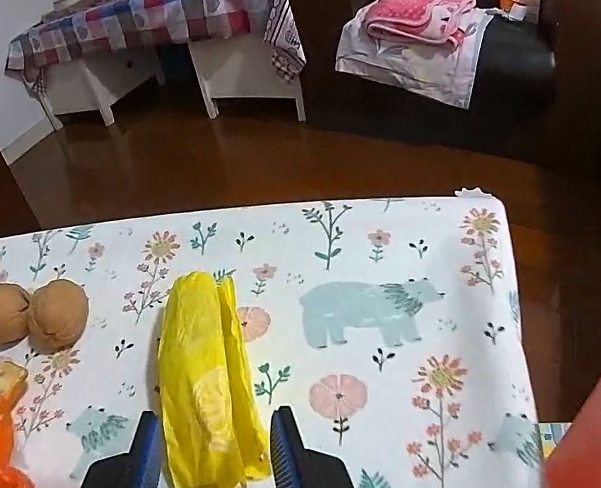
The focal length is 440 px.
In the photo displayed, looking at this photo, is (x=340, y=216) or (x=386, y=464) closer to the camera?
(x=386, y=464)

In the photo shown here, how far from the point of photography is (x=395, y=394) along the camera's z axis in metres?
0.17

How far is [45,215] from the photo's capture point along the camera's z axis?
1.27 meters

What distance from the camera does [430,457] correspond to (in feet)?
0.47

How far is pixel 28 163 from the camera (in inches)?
64.54

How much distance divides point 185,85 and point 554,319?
1.77 meters

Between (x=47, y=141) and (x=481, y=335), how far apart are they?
2.09 meters

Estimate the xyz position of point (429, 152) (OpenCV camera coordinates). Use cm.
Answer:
(37.5, -26.8, 121.6)

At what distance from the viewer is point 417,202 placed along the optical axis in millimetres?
240

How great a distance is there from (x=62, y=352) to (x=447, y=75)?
1.09m

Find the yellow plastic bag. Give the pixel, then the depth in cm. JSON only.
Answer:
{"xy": [210, 389], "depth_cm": 15.1}

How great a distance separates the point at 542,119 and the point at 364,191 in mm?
547

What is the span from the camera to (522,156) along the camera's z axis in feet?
3.68

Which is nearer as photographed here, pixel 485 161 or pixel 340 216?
pixel 340 216

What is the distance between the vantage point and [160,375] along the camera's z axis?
0.16 meters

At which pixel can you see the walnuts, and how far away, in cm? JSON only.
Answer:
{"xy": [32, 314], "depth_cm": 18.4}

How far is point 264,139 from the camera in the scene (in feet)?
4.56

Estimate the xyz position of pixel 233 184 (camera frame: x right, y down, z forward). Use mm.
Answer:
(-182, -168, 1216)
